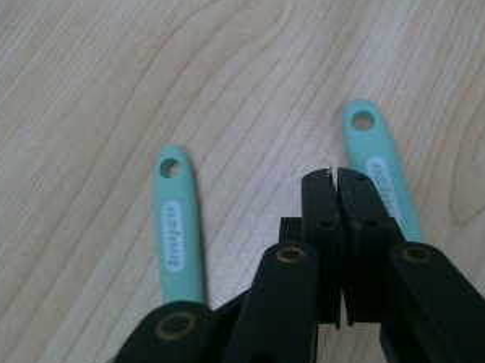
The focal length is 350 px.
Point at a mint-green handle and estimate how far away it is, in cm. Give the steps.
Position in the image: (179, 243)
Edge pixels: (156, 226), (198, 223)
Span in pixels = √((198 − 156)² + (226 − 223)²) = 42 px
Real span ≈ 1.4 cm
Depth = focal length × real span ÷ span in pixels = 350 × 1.4 ÷ 42 = 11.7 cm
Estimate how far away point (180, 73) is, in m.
0.138
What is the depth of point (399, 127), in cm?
12.6
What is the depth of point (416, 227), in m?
0.113
